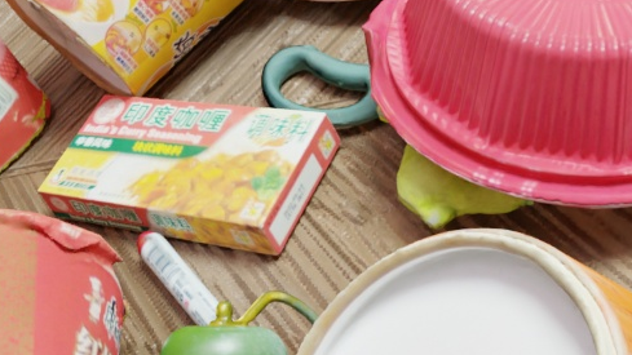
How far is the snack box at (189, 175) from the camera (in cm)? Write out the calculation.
Edge pixels: (69, 145), (316, 189)
True size: about 13.5 cm
Size in the image = sqrt((316 - 69)^2 + (189 - 145)^2) = 251 px
Focal length: about 1190 px
Distance = focal length * true size / size in the image = 1190 * 13.5 / 251 = 64.0 cm
